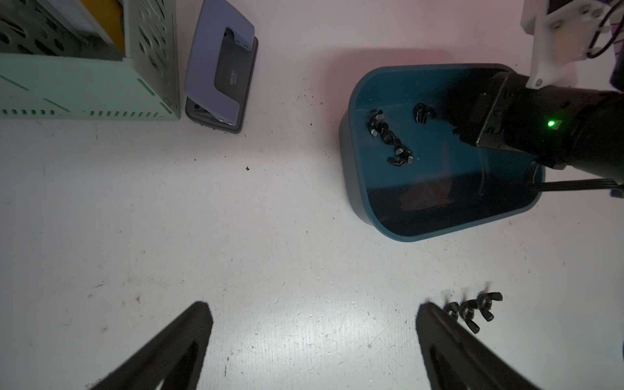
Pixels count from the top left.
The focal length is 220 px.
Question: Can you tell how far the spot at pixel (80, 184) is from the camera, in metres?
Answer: Close to 0.205 m.

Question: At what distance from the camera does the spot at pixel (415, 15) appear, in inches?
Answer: Roughly 12.4 in from the viewpoint.

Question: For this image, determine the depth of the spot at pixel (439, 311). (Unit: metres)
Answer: It's roughly 0.084 m from the lens.

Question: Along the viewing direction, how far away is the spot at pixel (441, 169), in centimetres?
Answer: Roughly 30.3 cm.

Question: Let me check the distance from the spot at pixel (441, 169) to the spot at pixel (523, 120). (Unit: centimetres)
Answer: The distance is about 10.5 cm.

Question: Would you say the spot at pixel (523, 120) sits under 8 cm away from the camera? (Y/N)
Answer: N

